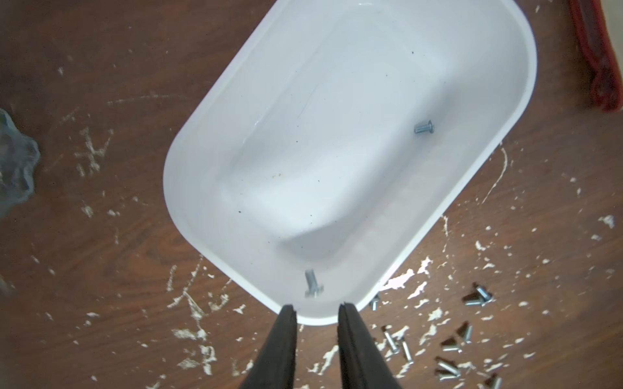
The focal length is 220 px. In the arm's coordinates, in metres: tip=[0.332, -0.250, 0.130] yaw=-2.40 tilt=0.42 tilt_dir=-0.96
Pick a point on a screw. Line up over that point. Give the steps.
Screw: at (427, 127)
Going straight down, the gripper lands at: (307, 242)
Gap right in the image ≈ 0.110 m
Gap up in the image ≈ 0.100 m
Image right, in the arm's axes = (cos(yaw), sin(yaw)) = (cos(-2.40), sin(-2.40)) = (-0.737, -0.675)
Image up, in the arm's axes = (-sin(yaw), cos(yaw)) = (0.675, -0.737)
Move = gap right × image right + gap up × image up = 0.110 × (-0.737, -0.675) + 0.100 × (0.675, -0.737) = (-0.014, -0.148) m
Target = tip + move = (0.332, -0.250) + (-0.014, -0.148) = (0.318, -0.398) m
Length of the move = √((-0.014)² + (-0.148)²) = 0.149 m
Lined up already (within 0.02 m)? 0.149 ≥ 0.02, so no
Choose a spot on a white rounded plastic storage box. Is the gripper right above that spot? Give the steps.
White rounded plastic storage box: at (306, 181)
Going straight down, the gripper lands at: (307, 242)
Gap right in the image ≈ -0.001 m
Gap up in the image ≈ 0.054 m
Image right, in the arm's axes = (cos(yaw), sin(yaw)) = (cos(-2.40), sin(-2.40)) = (-0.737, -0.675)
Image up, in the arm's axes = (-sin(yaw), cos(yaw)) = (0.675, -0.737)
Move = gap right × image right + gap up × image up = -0.001 × (-0.737, -0.675) + 0.054 × (0.675, -0.737) = (0.037, -0.039) m
Target = tip + move = (0.332, -0.250) + (0.037, -0.039) = (0.369, -0.289) m
Length of the move = √(0.037² + (-0.039)²) = 0.054 m
Lined up (within 0.02 m)? 0.054 ≥ 0.02, so no
